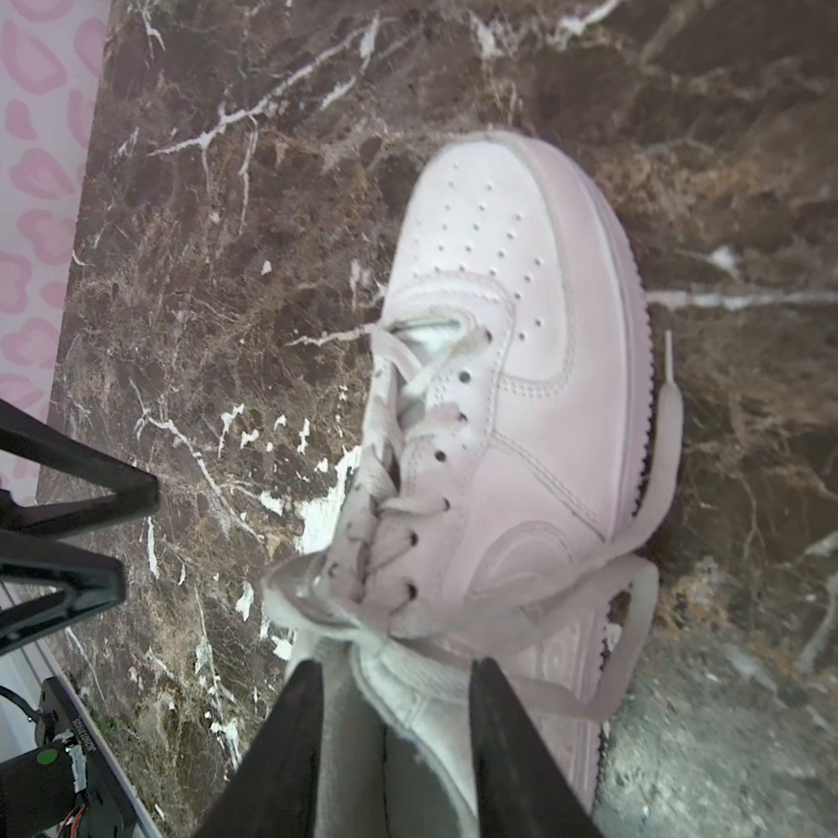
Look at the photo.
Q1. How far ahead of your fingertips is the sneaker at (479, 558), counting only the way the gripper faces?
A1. around 45 millimetres

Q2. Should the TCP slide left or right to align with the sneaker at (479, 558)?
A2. right

